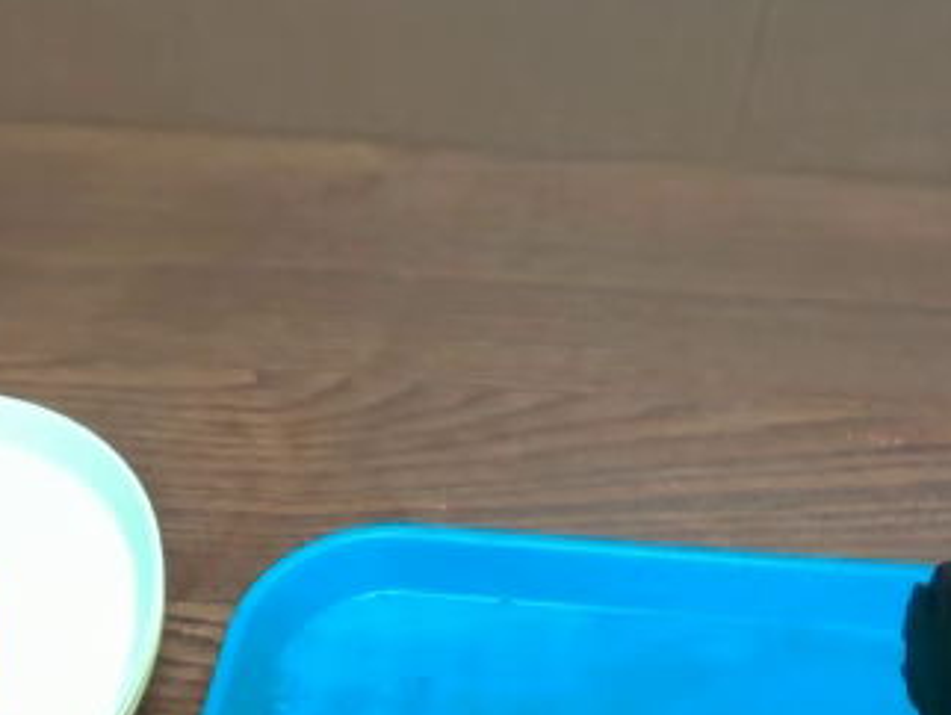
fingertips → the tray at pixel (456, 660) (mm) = 204
